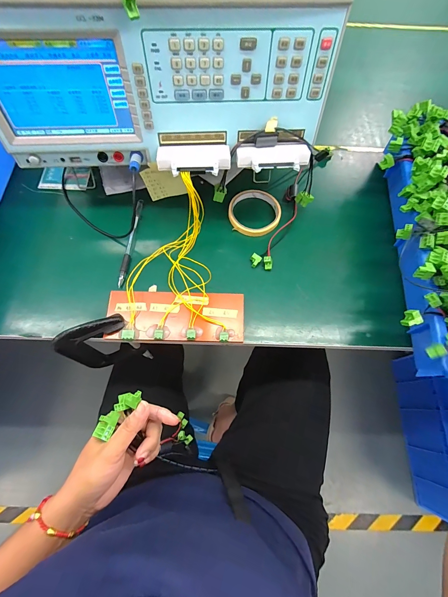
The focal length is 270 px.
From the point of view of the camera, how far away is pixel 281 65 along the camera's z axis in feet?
1.017

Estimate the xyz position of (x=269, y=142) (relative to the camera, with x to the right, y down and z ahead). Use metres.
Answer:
(0.060, -0.207, 0.364)

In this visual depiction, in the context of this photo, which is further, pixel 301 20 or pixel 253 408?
pixel 253 408

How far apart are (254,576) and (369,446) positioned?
0.924m

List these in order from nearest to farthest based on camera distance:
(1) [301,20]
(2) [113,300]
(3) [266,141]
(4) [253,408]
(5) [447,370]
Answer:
(1) [301,20], (5) [447,370], (3) [266,141], (2) [113,300], (4) [253,408]

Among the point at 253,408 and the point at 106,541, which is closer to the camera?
the point at 106,541

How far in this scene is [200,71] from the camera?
309mm

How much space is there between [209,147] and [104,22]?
0.156 meters

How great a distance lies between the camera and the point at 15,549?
296 mm

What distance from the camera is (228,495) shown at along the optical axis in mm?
394

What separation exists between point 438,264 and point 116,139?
43.6 cm

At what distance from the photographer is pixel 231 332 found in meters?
0.391

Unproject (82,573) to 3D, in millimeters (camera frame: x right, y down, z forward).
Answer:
(-122, 237, 236)

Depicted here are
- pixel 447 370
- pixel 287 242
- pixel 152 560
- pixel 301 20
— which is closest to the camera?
pixel 152 560

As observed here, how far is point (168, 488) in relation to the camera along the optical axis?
0.405m

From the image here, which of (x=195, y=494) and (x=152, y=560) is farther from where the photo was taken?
(x=195, y=494)

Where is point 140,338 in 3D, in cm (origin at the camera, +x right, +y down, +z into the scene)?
(-11.8, 5.6, 38.7)

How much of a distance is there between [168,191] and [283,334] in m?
0.290

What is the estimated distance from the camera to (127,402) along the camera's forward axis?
317 millimetres

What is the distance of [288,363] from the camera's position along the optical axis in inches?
25.49

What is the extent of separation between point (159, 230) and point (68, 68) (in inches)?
8.83

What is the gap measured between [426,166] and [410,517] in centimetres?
112.5

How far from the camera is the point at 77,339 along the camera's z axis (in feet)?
1.230
